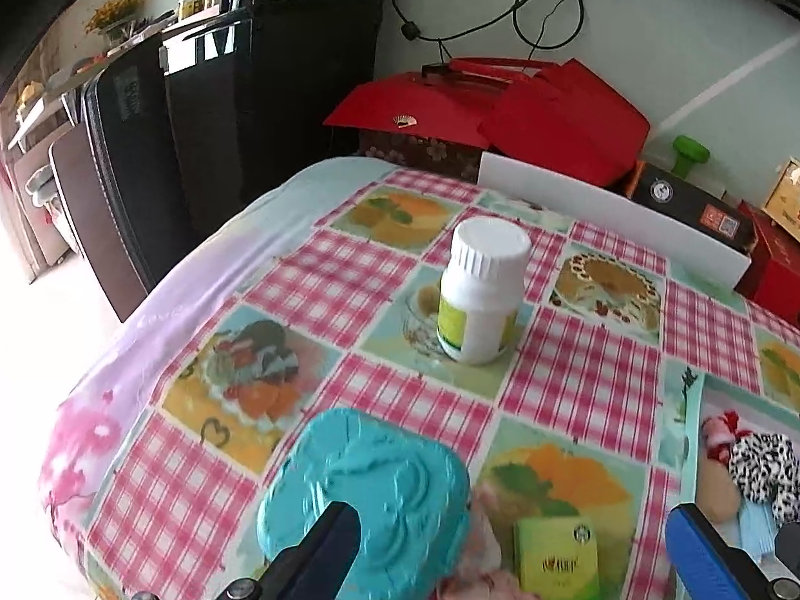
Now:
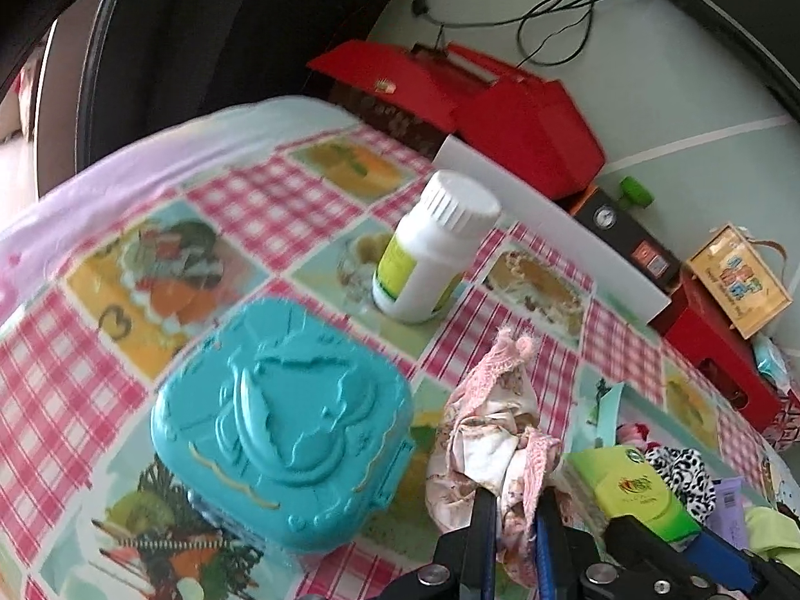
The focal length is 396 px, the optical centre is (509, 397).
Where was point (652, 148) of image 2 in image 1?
[692, 99]
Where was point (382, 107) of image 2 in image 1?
[414, 139]
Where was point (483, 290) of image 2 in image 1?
[551, 307]
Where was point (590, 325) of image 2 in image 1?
[669, 312]
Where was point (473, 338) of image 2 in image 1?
[547, 362]
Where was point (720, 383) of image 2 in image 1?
out of view
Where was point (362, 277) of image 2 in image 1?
[428, 330]
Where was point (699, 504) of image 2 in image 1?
[789, 494]
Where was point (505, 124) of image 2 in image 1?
[533, 125]
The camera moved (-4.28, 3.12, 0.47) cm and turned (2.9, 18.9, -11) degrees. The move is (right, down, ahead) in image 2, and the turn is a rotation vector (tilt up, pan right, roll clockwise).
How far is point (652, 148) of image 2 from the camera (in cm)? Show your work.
Same point in image 1: (692, 99)
Lens distortion: too large to triangulate
Depth ≈ 65.6 cm
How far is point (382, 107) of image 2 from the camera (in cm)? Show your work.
Same point in image 1: (414, 139)
Lens distortion: too large to triangulate
Depth ≈ 54.2 cm
